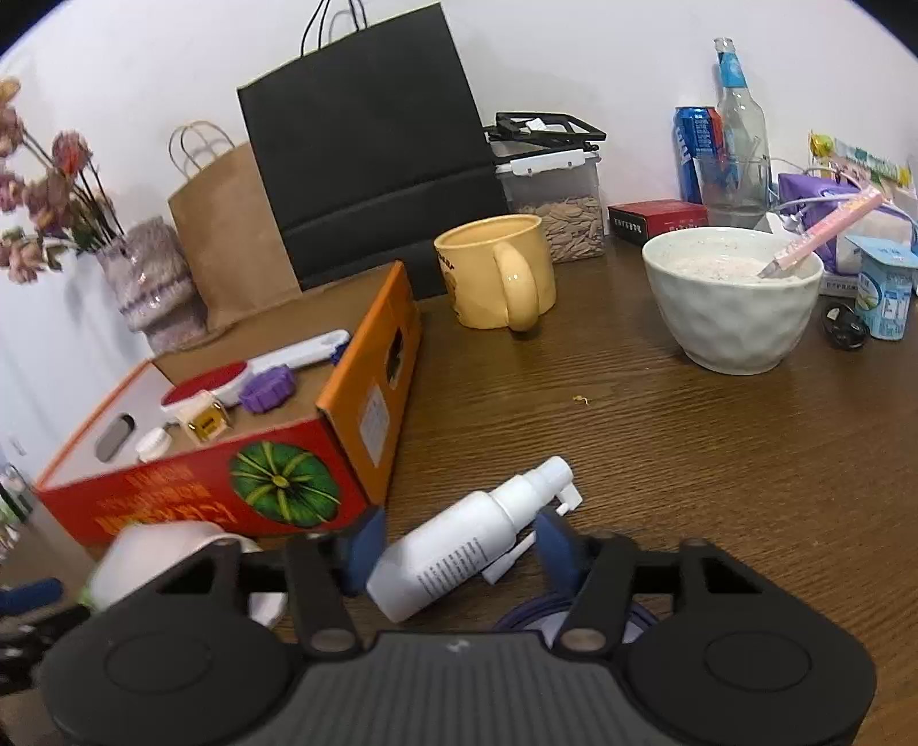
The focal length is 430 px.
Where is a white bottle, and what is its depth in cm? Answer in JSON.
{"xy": [479, 527], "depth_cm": 15.8}
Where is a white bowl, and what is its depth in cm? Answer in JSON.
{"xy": [731, 327], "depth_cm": 18.8}
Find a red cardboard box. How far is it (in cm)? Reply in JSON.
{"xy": [307, 465], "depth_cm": 17.8}
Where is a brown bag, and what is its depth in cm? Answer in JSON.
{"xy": [221, 213], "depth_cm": 45.7}
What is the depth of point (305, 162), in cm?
38.3
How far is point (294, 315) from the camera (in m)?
0.369
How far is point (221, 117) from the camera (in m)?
0.422
